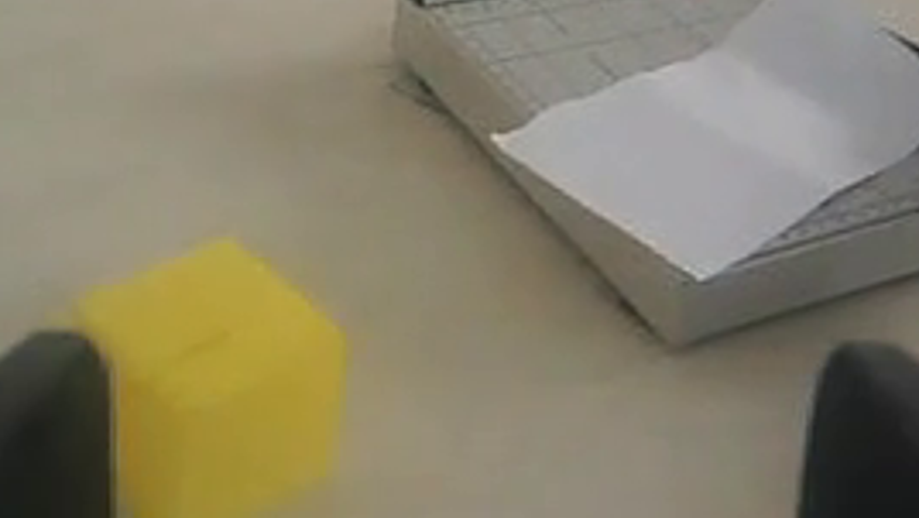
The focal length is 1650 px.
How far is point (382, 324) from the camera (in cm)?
61.3
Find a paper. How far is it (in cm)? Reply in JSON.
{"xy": [714, 149], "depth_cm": 67.1}
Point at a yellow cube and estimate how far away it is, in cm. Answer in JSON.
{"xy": [228, 368], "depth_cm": 50.0}
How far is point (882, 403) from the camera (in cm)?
11.2
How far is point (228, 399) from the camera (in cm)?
49.1
